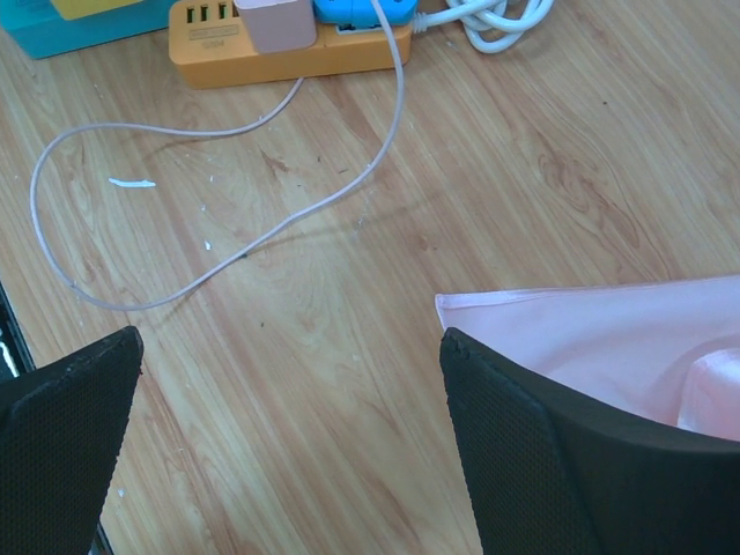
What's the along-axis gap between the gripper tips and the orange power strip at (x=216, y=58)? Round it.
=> 9 inches
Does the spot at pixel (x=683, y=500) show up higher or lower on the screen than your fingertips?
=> lower
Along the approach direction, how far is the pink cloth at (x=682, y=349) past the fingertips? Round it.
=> 3 inches
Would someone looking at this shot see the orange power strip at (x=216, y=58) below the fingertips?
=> no
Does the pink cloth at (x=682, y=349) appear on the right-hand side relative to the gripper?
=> yes
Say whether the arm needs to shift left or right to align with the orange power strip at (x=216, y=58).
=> left
